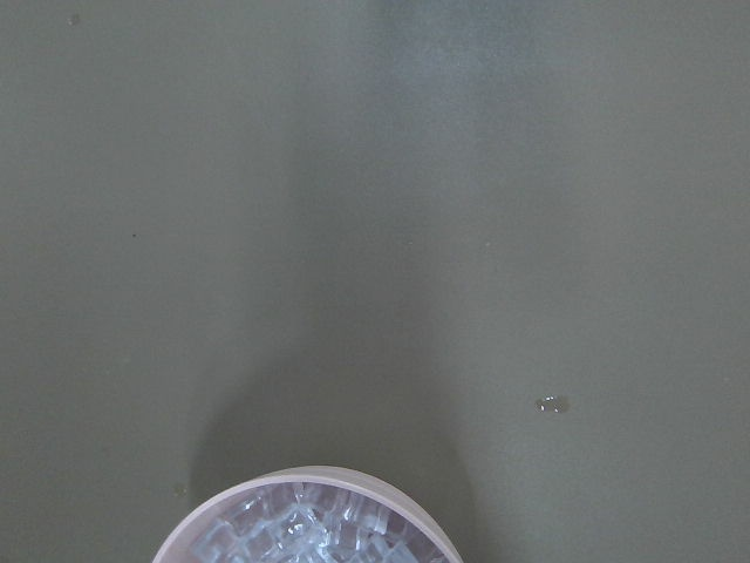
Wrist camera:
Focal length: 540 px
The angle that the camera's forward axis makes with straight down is 8 degrees.
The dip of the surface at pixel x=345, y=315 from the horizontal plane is 0 degrees.
